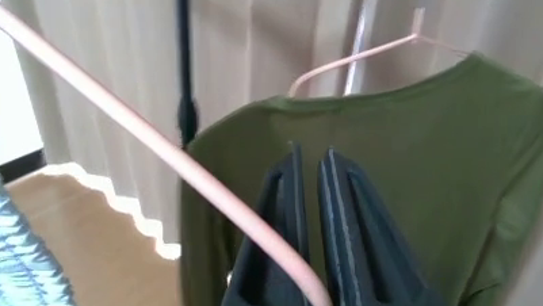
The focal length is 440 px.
| point (531, 138) depth value | 46.2 centimetres |
| point (526, 95) depth (from camera) | 44.3 centimetres |
| point (515, 19) camera depth | 51.0 centimetres |
| estimated depth of point (517, 163) | 47.6 centimetres |
| depth to point (461, 33) | 54.9 centimetres |
